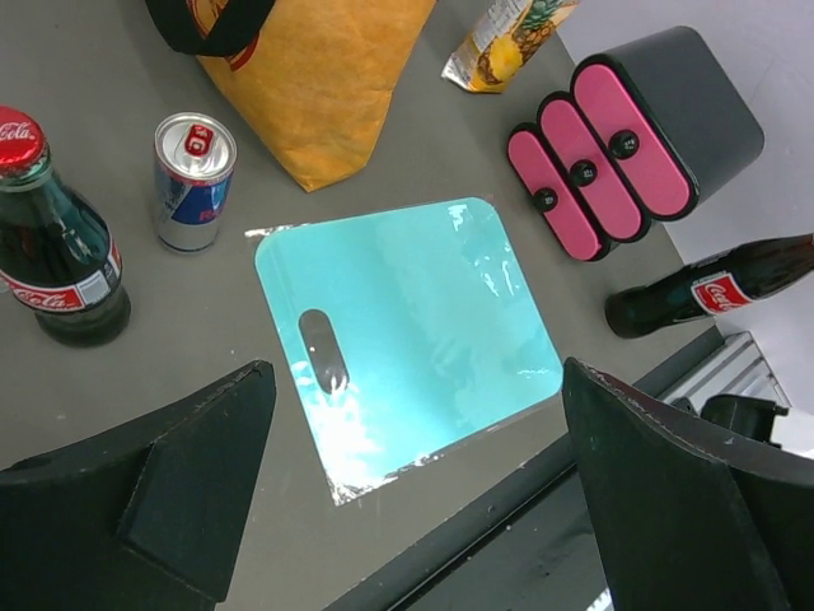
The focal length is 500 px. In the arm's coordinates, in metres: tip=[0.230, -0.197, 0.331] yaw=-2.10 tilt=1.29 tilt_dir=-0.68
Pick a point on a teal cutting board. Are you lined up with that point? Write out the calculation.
Teal cutting board: pixel (416, 293)
Where the gripper would land if lowered straight down: (256, 456)
Offset right in the image ≈ 0.145 m
Offset up in the image ≈ 0.173 m
Image right, in the arm's axes = (cos(yaw), sin(yaw)) = (cos(-2.10), sin(-2.10)) = (-0.505, -0.863)
Image up, in the arm's axes = (-sin(yaw), cos(yaw)) = (0.863, -0.505)
Move = offset right × image right + offset up × image up = 0.145 × (-0.505, -0.863) + 0.173 × (0.863, -0.505) = (0.076, -0.212) m
New position = tip + move = (0.230, -0.197) + (0.076, -0.212) = (0.306, -0.409) m
Length of the move = √(0.076² + (-0.212)²) = 0.225 m
Lined up (within 0.02 m)? 0.225 ≥ 0.02, so no
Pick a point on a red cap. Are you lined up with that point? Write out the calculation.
Red cap: pixel (20, 134)
Where the gripper would land if lowered straight down: (256, 456)
Offset right in the image ≈ -0.135 m
Offset up in the image ≈ 0.092 m
Image right, in the arm's axes = (cos(yaw), sin(yaw)) = (cos(-2.10), sin(-2.10)) = (-0.505, -0.863)
Image up, in the arm's axes = (-sin(yaw), cos(yaw)) = (0.863, -0.505)
Move = offset right × image right + offset up × image up = -0.135 × (-0.505, -0.863) + 0.092 × (0.863, -0.505) = (0.148, 0.070) m
New position = tip + move = (0.230, -0.197) + (0.148, 0.070) = (0.378, -0.127) m
Length of the move = √(0.148² + 0.070²) = 0.164 m
Lined up (within 0.02 m)? 0.164 ≥ 0.02, so no
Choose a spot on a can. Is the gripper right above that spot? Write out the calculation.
Can: pixel (196, 149)
Where the gripper would land if lowered straight down: (256, 456)
Offset right in the image ≈ -0.082 m
Offset up in the image ≈ 0.185 m
Image right, in the arm's axes = (cos(yaw), sin(yaw)) = (cos(-2.10), sin(-2.10)) = (-0.505, -0.863)
Image up, in the arm's axes = (-sin(yaw), cos(yaw)) = (0.863, -0.505)
Move = offset right × image right + offset up × image up = -0.082 × (-0.505, -0.863) + 0.185 × (0.863, -0.505) = (0.201, -0.023) m
New position = tip + move = (0.230, -0.197) + (0.201, -0.023) = (0.431, -0.220) m
Length of the move = √(0.201² + (-0.023)²) = 0.202 m
Lined up (within 0.02 m)? 0.202 ≥ 0.02, so no
